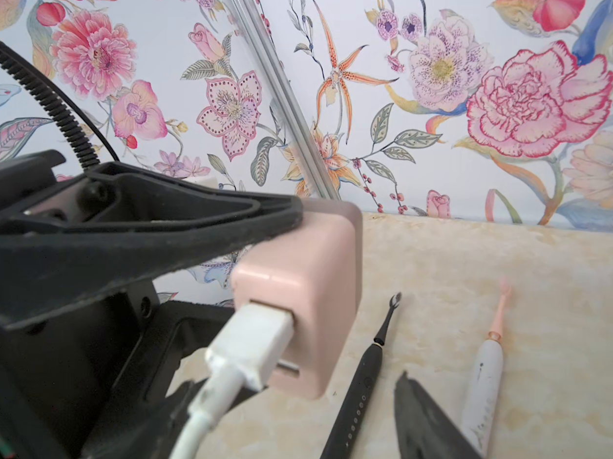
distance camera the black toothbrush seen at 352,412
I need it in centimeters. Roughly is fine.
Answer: 33 cm or so.
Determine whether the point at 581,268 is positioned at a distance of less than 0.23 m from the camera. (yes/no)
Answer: no
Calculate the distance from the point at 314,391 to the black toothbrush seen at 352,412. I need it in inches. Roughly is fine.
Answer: It comes to 11 in.
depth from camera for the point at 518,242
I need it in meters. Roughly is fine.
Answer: Close to 0.45 m.
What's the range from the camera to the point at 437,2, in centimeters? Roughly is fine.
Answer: Maybe 41 cm.
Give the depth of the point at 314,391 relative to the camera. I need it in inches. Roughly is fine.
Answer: It's 3 in away.
